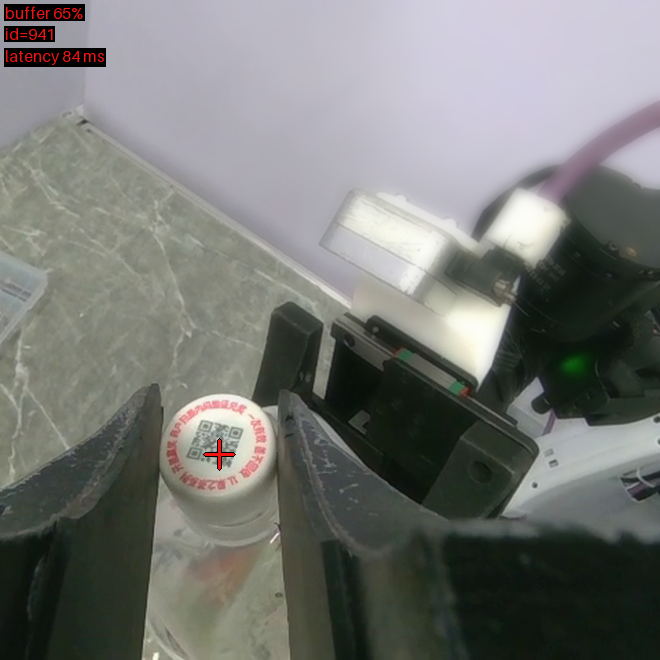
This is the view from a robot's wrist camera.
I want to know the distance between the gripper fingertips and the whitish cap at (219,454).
Around 1.9 cm.
